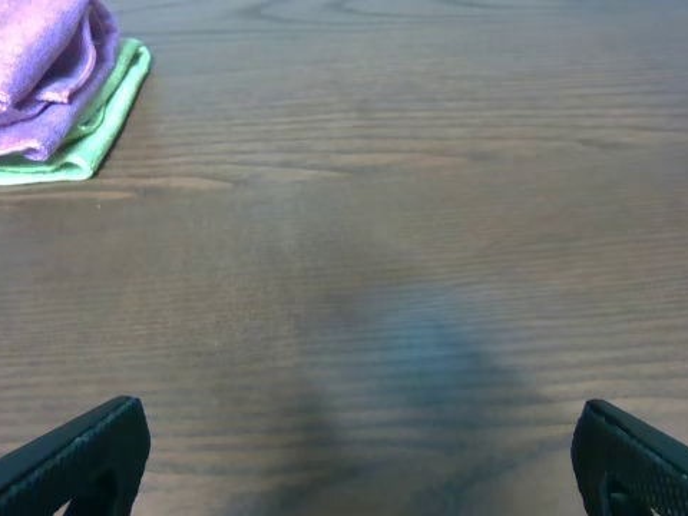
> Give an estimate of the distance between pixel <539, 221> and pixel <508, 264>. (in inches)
Straight line: 1.6 inches.
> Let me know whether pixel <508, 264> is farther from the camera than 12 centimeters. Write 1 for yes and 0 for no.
1
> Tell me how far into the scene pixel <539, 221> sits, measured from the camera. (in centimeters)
Approximately 27.6 centimeters.
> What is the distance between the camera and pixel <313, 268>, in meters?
Its depth is about 0.262 meters.
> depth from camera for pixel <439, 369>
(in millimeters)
It's about 221 millimeters away.
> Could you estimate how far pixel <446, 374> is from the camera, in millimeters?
It's roughly 220 millimeters from the lens.
